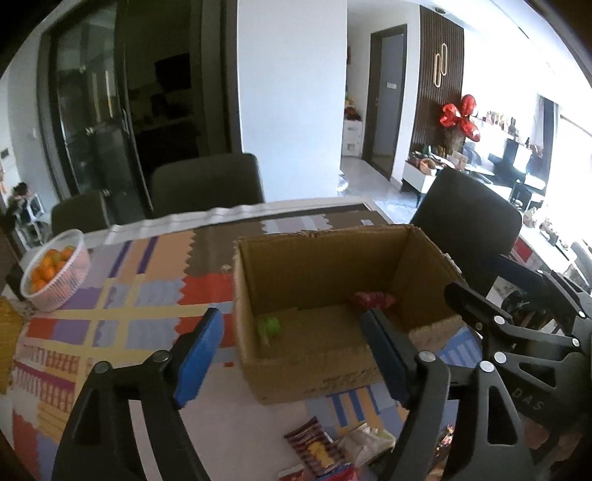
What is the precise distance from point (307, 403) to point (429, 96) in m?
2.681

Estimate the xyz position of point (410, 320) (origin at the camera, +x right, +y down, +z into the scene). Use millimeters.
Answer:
(174, 102, 295)

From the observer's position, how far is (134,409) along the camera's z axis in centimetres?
20.2

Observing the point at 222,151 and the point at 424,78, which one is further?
the point at 424,78

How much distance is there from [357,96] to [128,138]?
129.00 inches

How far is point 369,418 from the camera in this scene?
0.714ft

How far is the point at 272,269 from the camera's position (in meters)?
0.276

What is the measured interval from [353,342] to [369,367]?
0.117 meters

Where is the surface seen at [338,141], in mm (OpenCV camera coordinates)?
(277, -672, 1255)

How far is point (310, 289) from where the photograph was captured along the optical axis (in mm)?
312

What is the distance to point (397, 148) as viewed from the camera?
2277 mm

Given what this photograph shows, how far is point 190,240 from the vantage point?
1.609ft

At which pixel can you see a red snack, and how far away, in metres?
(372,300), 0.316 metres

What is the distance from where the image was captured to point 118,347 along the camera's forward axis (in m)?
0.273

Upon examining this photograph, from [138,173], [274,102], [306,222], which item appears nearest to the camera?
[306,222]

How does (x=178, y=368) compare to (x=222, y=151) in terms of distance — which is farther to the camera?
(x=222, y=151)

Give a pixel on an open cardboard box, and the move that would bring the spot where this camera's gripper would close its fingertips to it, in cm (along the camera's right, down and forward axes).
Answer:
(422, 255), offset (16.8, -3.0, 13.2)

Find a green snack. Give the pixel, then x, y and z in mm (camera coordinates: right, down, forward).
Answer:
(268, 328), at (-33, 104, 297)

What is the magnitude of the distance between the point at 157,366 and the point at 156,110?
3.048 meters

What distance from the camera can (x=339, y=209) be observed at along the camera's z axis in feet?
1.949
